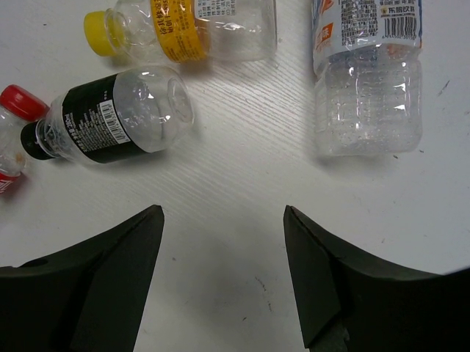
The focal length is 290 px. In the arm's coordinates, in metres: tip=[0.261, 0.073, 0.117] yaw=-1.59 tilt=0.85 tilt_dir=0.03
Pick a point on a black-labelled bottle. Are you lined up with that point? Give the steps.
Black-labelled bottle: at (111, 121)
Going straight down, the gripper lands at: (234, 195)
Offset right in the image ≈ -0.078 m
Offset up in the image ≈ 0.053 m
Image right, in the arm's axes = (cos(yaw), sin(yaw)) = (cos(-1.59), sin(-1.59)) = (-0.019, -1.000)
Image up, in the arm's axes = (-sin(yaw), cos(yaw)) = (1.000, -0.019)
Move = offset right * image right + offset up * image up = -0.078 * (-0.019, -1.000) + 0.053 * (1.000, -0.019) = (0.054, 0.077) m
New position = tip + move = (0.261, 0.073) + (0.054, 0.077) = (0.315, 0.150) m
Length of the move = sqrt(0.054^2 + 0.077^2) = 0.094 m
Lined up (within 0.02 m)? 0.094 >= 0.02, so no
